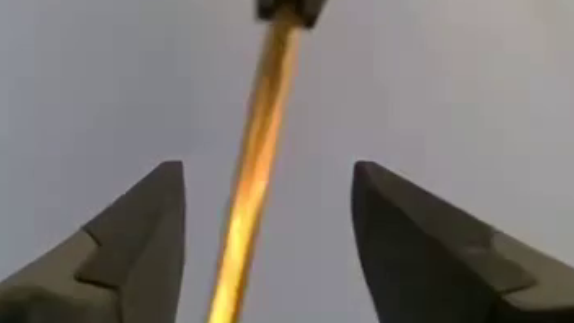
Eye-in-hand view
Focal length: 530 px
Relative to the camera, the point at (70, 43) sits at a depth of 208 mm.
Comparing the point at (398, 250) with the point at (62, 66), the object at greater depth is the point at (62, 66).
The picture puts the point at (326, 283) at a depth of 203 mm.
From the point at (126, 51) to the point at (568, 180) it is 234 mm.
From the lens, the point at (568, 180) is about 297 mm away.
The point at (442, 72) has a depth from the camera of 304 mm.
